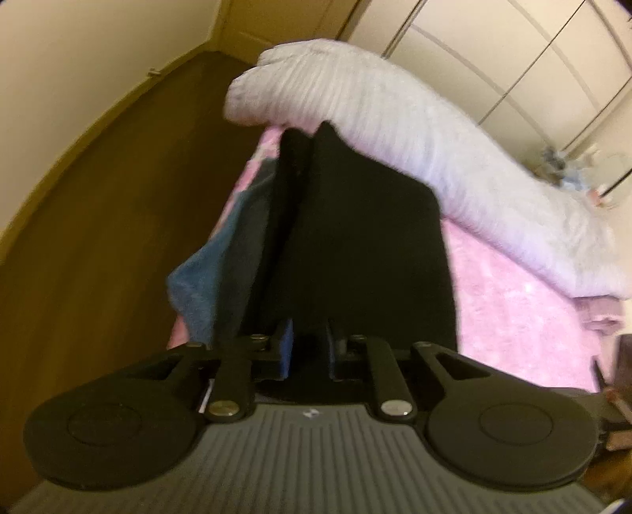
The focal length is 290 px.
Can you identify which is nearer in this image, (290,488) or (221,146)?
(290,488)

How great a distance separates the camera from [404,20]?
1.261 m

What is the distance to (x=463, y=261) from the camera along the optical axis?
0.642 meters

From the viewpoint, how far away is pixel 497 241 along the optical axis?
0.692 meters

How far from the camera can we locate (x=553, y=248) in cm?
77.0

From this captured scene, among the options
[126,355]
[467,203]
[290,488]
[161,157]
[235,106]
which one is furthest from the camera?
[161,157]

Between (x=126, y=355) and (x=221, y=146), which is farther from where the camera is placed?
(x=221, y=146)

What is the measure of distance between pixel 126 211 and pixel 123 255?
0.190 meters

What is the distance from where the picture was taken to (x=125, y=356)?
788mm

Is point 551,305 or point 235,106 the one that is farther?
point 551,305

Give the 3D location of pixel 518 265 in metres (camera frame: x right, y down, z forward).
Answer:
(0.655, 0.028, 0.766)

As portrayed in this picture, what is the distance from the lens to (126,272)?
90.2 cm

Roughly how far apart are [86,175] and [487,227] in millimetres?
1489

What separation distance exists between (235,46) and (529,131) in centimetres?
236.2

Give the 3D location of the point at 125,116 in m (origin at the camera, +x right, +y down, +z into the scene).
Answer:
(-0.966, -0.729, 1.178)

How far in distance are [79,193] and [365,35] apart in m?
1.743

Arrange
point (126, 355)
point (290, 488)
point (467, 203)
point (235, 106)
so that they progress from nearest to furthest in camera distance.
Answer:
point (290, 488)
point (235, 106)
point (467, 203)
point (126, 355)

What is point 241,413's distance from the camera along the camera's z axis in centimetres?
5.7

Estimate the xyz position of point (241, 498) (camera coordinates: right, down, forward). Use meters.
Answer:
(-0.011, 0.039, 0.034)

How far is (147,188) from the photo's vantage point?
1066mm

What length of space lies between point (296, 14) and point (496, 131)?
5.631ft

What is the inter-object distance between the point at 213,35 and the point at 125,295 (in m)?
1.837

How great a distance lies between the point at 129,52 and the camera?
966 mm
